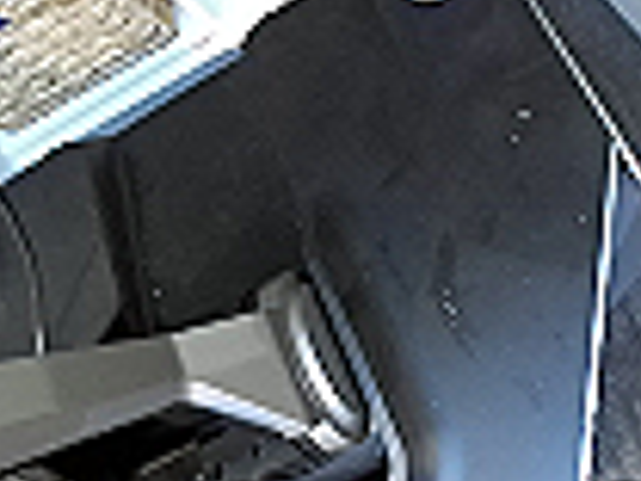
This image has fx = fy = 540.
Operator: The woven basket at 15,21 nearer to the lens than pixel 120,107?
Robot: Yes.
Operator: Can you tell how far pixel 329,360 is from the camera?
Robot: 0.361 m.
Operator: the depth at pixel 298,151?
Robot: 0.462 m.
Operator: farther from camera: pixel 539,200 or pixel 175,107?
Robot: Pixel 175,107.
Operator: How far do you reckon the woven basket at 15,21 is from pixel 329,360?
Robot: 0.529 m.
